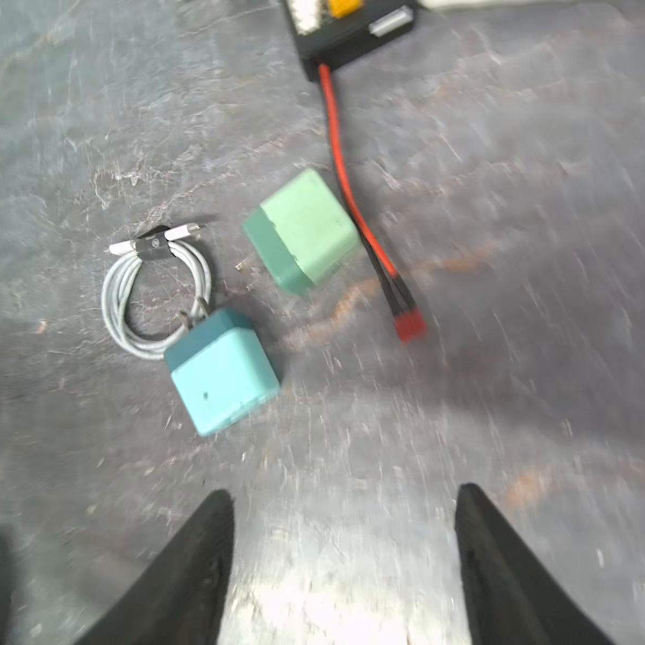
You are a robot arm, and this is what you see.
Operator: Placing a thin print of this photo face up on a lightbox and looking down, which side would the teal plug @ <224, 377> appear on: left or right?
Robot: left
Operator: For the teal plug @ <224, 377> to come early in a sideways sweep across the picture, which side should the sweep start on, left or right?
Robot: left
